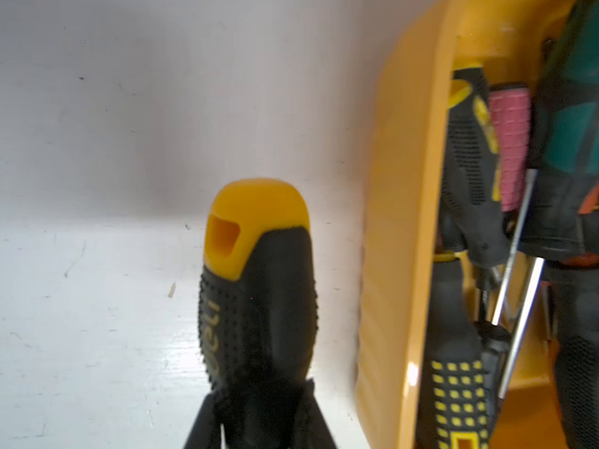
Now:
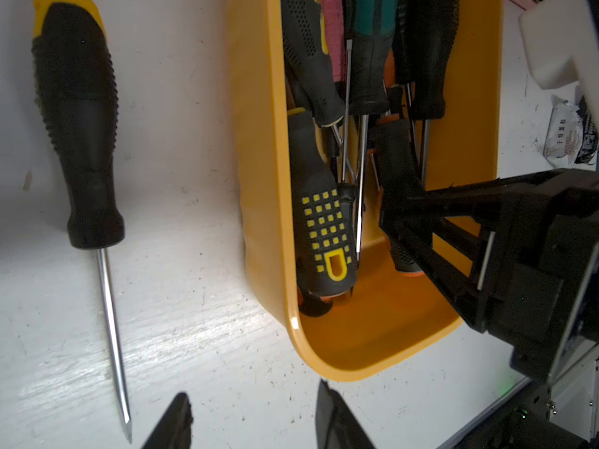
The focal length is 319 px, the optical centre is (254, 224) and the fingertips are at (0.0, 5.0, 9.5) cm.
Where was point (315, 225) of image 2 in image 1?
[445, 397]
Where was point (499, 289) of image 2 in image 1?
out of view
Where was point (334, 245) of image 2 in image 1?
[466, 426]
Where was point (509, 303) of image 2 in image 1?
out of view
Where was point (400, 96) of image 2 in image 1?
out of view
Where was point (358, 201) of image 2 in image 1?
[511, 347]
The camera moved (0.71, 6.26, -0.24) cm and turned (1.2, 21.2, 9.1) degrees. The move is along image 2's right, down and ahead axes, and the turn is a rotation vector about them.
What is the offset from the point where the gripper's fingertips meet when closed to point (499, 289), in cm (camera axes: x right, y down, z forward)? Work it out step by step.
Same point in image 1: out of view, so can't triangulate
Depth ≈ 13.8 cm
Right of the camera ≈ 10.7 cm
Down from the camera ≈ 2.6 cm
Offset = (right, down, depth) - fingertips = (10.7, 2.6, 13.8) - (0.0, 5.0, 9.5) = (10.7, -2.4, 4.3) cm
Would closing now pinch that exact spot? no
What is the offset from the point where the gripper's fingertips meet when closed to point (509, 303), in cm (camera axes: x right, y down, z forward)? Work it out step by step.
Same point in image 1: out of view, so can't triangulate
Depth ≈ 13.3 cm
Right of the camera ≈ 10.7 cm
Down from the camera ≈ 3.1 cm
Offset = (right, down, depth) - fingertips = (10.7, 3.1, 13.3) - (0.0, 5.0, 9.5) = (10.7, -1.9, 3.8) cm
Would closing now pinch that exact spot? no
